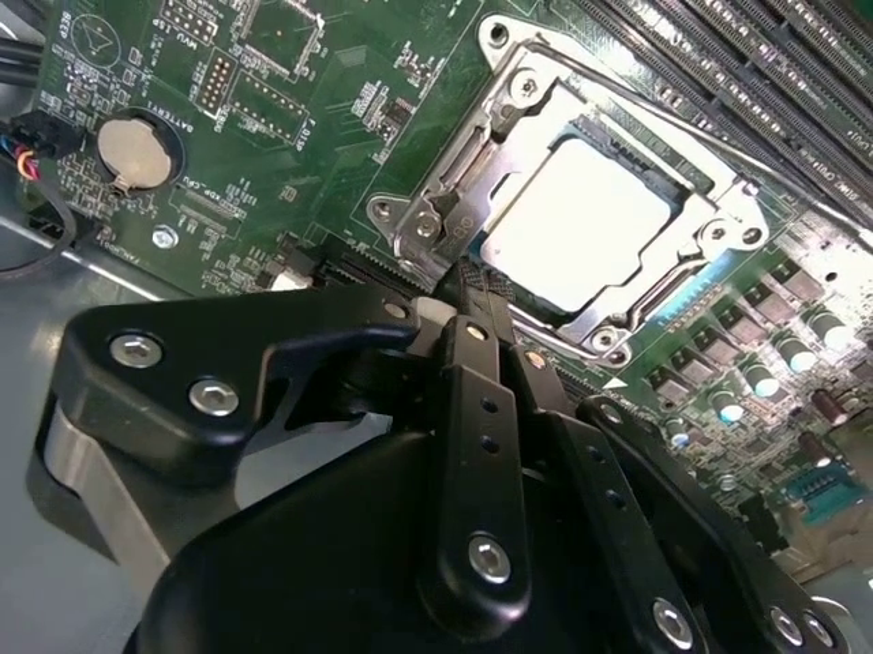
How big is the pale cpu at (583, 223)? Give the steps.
Physical span ≈ 4.3 cm
Edge pixels: (532, 290), (625, 169)
Span in the image = sqrt((625 - 532)^2 + (290 - 169)^2) = 153 px
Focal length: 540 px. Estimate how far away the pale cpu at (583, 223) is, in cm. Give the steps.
Depth = focal length * physical span / span in the image = 540 * 4.3 / 153 = 15.2 cm
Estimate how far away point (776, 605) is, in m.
0.080
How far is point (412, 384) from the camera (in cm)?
11.3
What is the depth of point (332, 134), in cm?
14.8
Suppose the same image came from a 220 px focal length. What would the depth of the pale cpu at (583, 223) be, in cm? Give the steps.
Depth = focal length * physical span / span in the image = 220 * 4.3 / 153 = 6.2 cm
